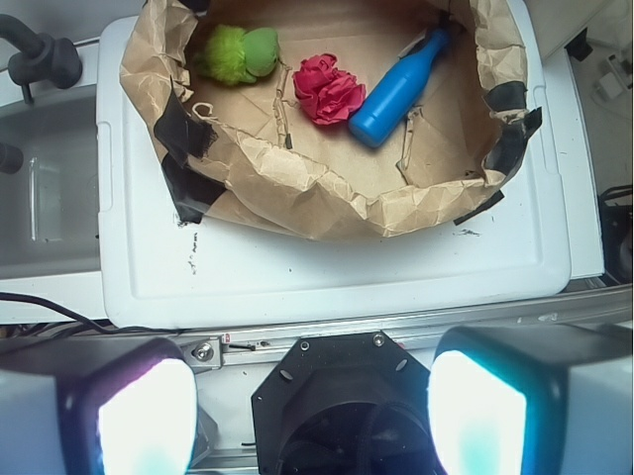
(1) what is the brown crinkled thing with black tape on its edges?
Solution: a paper bag or paper liner
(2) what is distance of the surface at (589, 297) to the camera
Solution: 27.2 centimeters
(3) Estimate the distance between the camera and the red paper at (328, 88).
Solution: 25.3 centimeters
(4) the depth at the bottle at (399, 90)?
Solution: 26.0 centimeters
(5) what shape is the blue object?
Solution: long with a narrow neck
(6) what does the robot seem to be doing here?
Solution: it seems to be picking items out of a paper-lined bin or putting them in.
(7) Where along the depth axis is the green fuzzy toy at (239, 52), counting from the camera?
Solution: 25.9 centimeters
